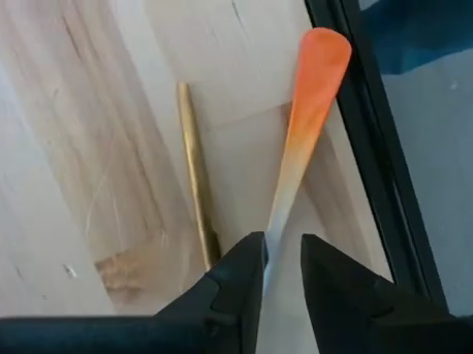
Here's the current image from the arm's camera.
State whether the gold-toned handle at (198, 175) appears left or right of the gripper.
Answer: Left
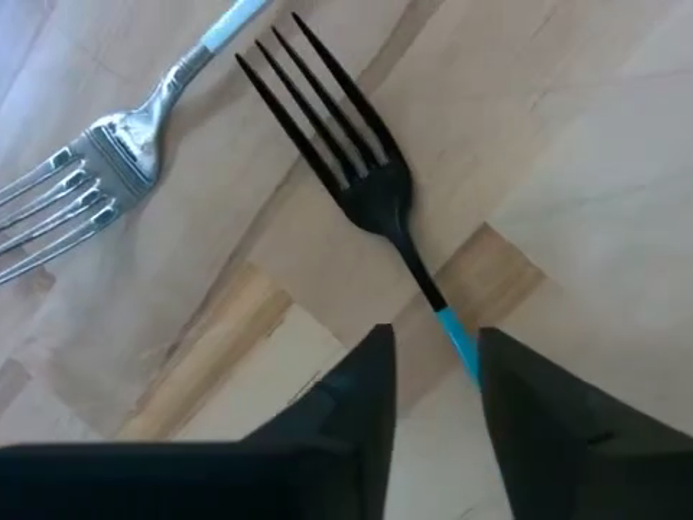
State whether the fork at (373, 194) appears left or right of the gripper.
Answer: Left
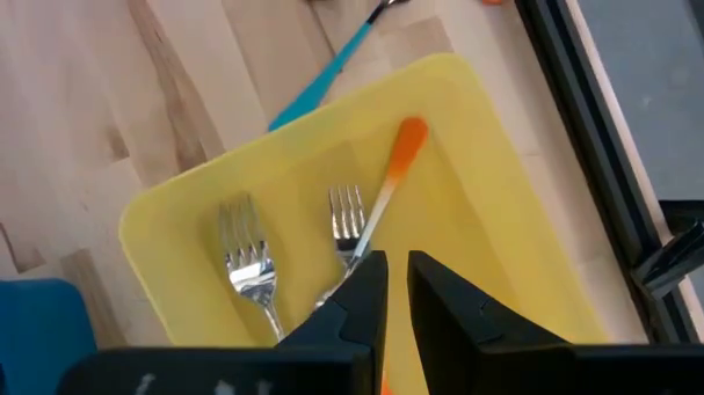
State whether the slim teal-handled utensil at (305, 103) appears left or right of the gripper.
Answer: Left
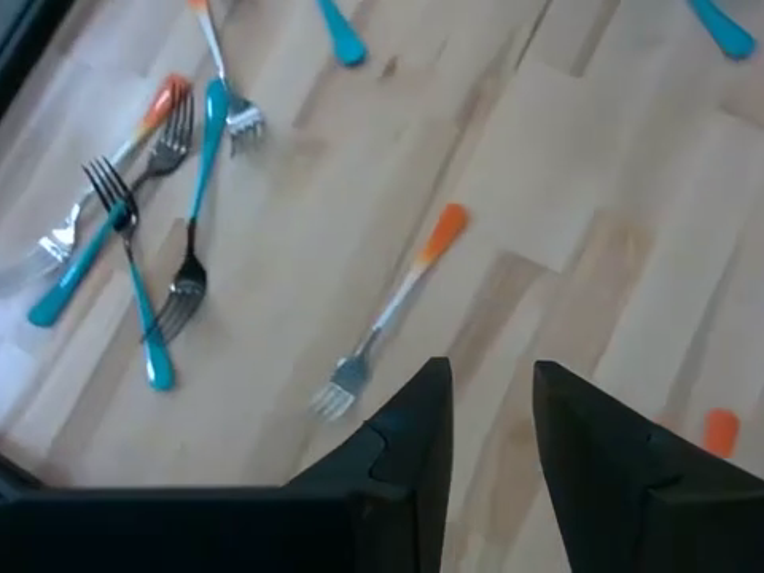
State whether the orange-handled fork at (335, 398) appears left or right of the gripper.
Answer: Left
